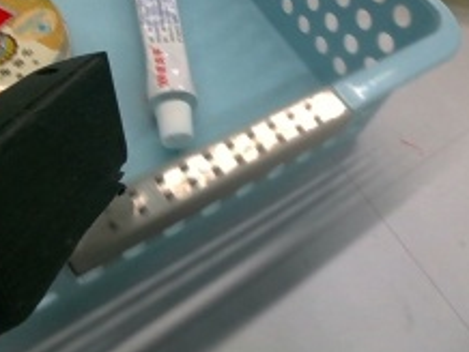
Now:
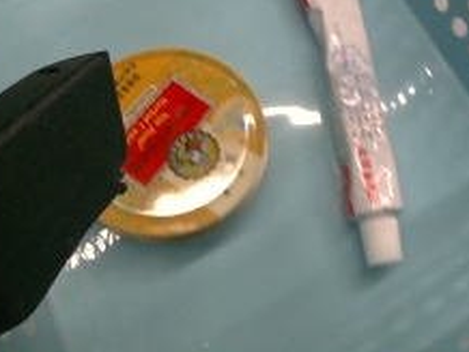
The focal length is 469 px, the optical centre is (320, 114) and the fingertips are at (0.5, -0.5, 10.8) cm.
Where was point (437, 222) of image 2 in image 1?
[234, 122]
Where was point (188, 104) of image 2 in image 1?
out of view
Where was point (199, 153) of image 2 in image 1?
out of view
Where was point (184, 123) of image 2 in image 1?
out of view
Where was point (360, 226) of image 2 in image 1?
[154, 111]
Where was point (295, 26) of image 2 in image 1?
out of view
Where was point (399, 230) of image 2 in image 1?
[191, 115]
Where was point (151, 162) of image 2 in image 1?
out of view
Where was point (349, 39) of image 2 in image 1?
out of view
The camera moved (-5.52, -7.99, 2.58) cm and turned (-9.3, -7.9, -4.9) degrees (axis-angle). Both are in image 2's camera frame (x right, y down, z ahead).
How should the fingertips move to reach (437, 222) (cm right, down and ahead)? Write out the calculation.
In image 1: (234, 122)
Lens distortion: small
With the camera's turn undone = (234, 122) rotated by (9.3, 7.9, 4.9) degrees = (302, 41)
Shift in y = 41 - 222 = -181 px
Pixels from centre = 41 - 114 = -73 px
Depth = (focal length * move down - pixels from centre * move ahead) / shift = (469 * (-7.99) - (-73) * 2.58) / (-181) = (-3747.31 - (-188.34)) / (-181) = -3558.97 / (-181) = 19.7 cm
Right of the camera = (x - centre x) * depth / focal length = (437 - 320) * 19.7 / 469 = 4.9 cm
Down from the camera = (y - centre y) * depth / focal length = (222 - 114) * 19.7 / 469 = 4.5 cm
Offset = (right, down, depth) - fingertips = (4.9, 4.5, 19.7) - (0.5, -0.5, 10.8) = (4.4, 5.0, 8.9) cm
If I closed now, would that point be between the fingertips? no
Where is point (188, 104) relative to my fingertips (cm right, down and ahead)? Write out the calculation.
In image 1: out of view, so can't triangulate
Depth by eye ~ 17.1 cm
Right of the camera = (x - centre x) * depth / focal length = (188 - 320) * 17.1 / 469 = -4.8 cm
Down from the camera = (y - centre y) * depth / focal length = (104 - 114) * 17.1 / 469 = -0.4 cm
Offset = (right, down, depth) - fingertips = (-4.8, -0.4, 17.1) - (0.5, -0.5, 10.8) = (-5.3, 0.1, 6.3) cm
If I closed now, would that point be between the fingertips? no
